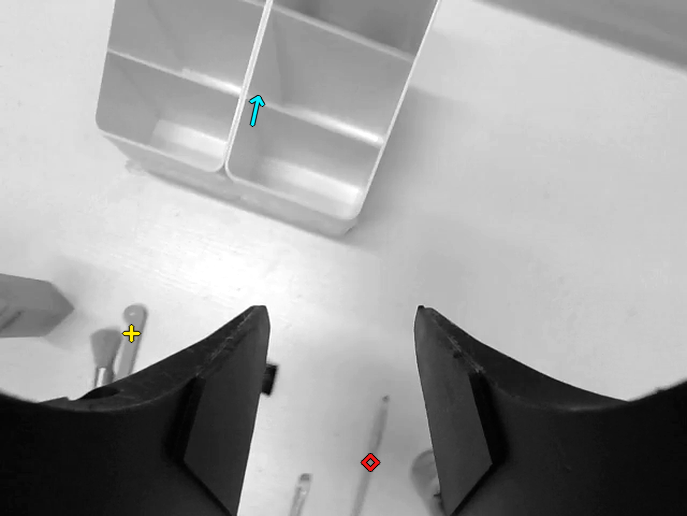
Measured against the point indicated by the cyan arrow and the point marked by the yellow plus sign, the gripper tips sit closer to the point indicated by the cyan arrow.
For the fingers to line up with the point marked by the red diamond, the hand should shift 2.4 cm right.
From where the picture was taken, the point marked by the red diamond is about 32.1 cm away.
